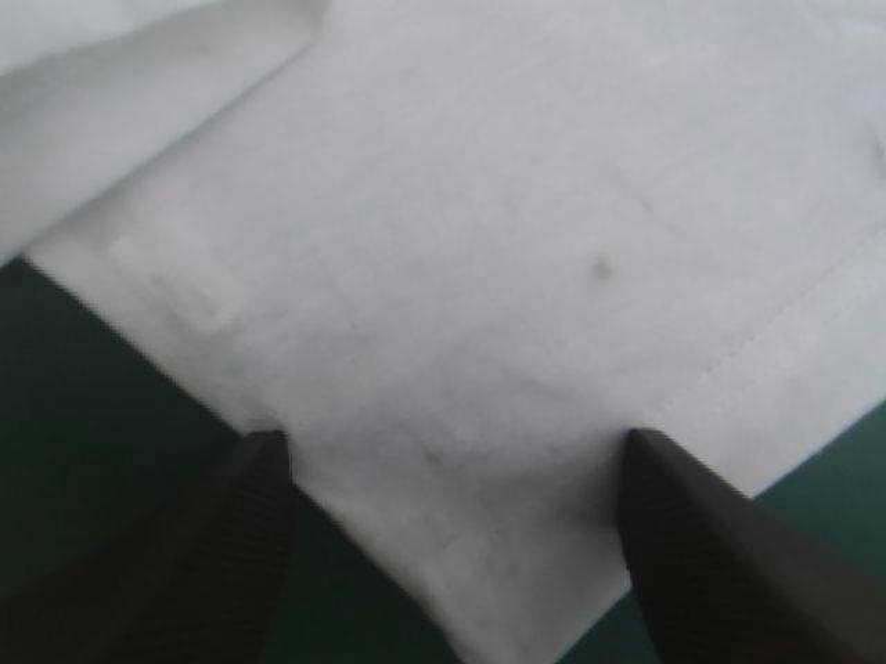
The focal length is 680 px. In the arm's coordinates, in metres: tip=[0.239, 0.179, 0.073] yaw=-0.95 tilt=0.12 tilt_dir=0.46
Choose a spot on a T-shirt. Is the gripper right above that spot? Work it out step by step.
T-shirt: pixel (483, 345)
Going straight down, the gripper lands at: (449, 479)
Error right in the picture ≈ 0.005 m
Error up in the picture ≈ 0.026 m
Picture right, in the arm's axes = (cos(yaw), sin(yaw)) = (cos(-0.95), sin(-0.95)) = (0.582, -0.813)
Picture up, in the arm's axes = (-sin(yaw), cos(yaw)) = (0.813, 0.582)
Move = error right × picture right + error up × picture up = 0.005 × (0.582, -0.813) + 0.026 × (0.813, 0.582) = (0.024, 0.011) m
New position = tip + move = (0.239, 0.179) + (0.024, 0.011) = (0.263, 0.190) m
Distance to move = √(0.024² + 0.011²) = 0.026 m
Lined up (within 0.02 m)? 0.026 ≥ 0.02, so no
